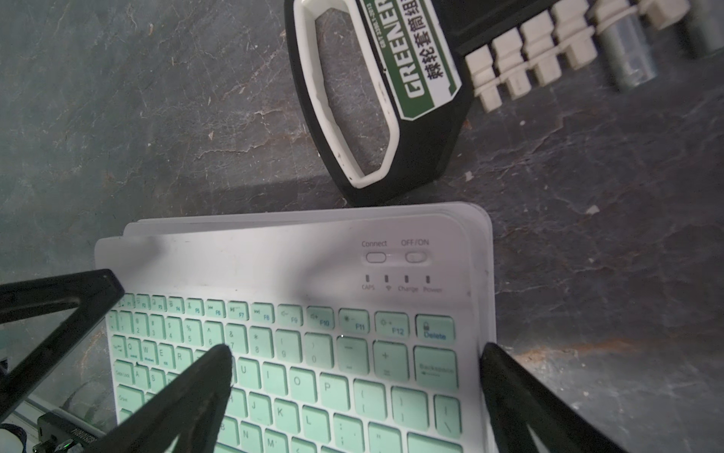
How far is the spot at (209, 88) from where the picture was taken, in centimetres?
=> From the lens, the spot at (209, 88) is about 20.6 cm away.
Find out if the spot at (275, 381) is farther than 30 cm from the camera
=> no
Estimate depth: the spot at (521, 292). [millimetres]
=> The depth of the spot at (521, 292) is 129 mm.
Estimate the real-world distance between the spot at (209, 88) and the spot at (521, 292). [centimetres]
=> A string stretched from the spot at (209, 88) to the spot at (521, 292) would measure 26.0 cm.
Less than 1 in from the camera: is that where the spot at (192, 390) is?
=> no
